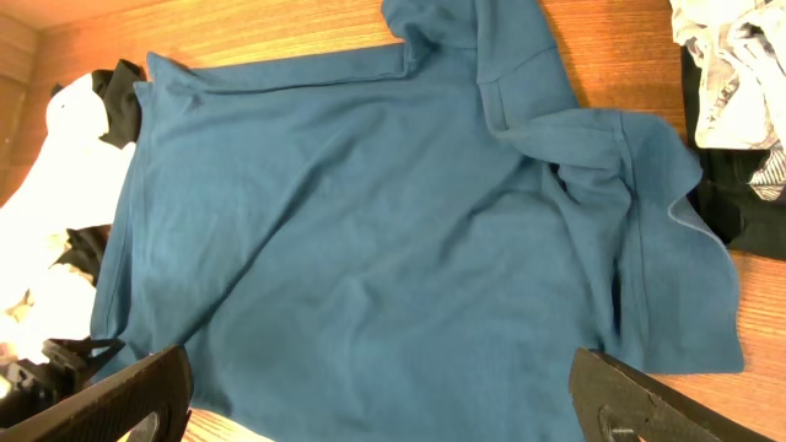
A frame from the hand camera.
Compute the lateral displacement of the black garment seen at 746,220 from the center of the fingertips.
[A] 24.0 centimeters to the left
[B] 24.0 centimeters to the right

[B]

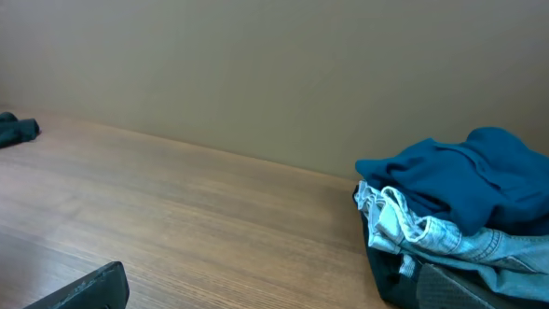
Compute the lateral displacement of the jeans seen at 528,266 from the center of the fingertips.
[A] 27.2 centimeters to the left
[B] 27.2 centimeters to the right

[B]

